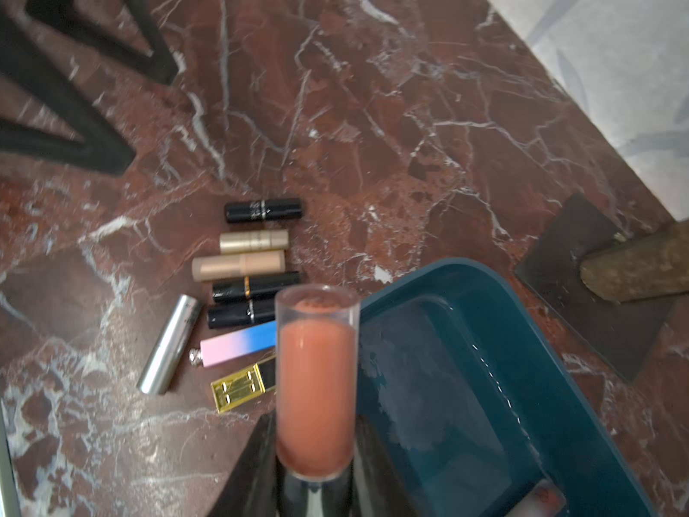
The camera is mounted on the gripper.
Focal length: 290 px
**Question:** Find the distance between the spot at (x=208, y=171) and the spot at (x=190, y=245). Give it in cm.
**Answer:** 8.0 cm.

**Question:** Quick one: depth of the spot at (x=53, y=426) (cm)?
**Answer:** 20.4 cm.

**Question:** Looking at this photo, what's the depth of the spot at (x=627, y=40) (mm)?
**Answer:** 405 mm.

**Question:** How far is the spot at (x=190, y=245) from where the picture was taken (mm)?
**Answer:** 271 mm.

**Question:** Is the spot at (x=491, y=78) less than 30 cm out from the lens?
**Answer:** No.

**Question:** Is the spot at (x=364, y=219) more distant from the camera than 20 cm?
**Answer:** Yes.

